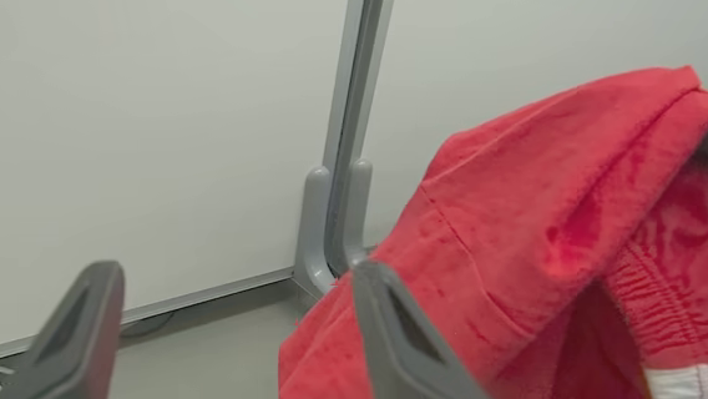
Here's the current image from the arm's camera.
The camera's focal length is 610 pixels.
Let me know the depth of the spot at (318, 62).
31.1 inches.

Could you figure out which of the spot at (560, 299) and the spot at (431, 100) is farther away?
The spot at (431, 100).

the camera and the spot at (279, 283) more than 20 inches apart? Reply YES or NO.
YES.

